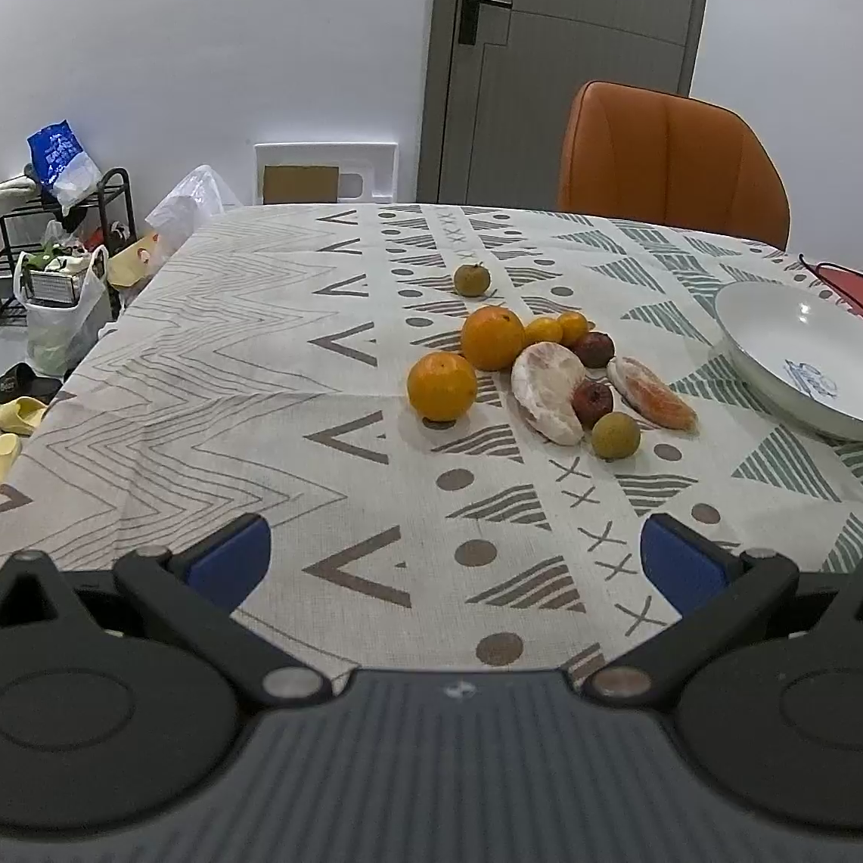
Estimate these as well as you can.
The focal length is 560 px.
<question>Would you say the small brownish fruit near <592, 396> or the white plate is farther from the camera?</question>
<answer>The white plate</answer>
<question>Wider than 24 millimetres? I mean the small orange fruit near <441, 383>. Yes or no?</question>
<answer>Yes</answer>
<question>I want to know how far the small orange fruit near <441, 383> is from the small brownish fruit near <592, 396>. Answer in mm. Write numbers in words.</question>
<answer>Eighty-eight millimetres</answer>
